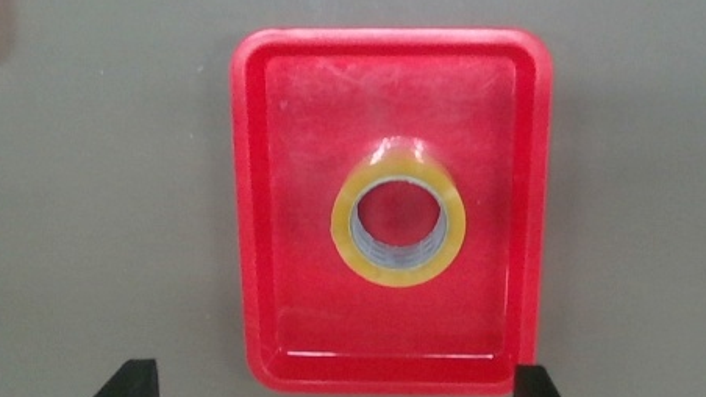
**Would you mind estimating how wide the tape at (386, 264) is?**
11.4 cm

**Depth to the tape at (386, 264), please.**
51.6 cm

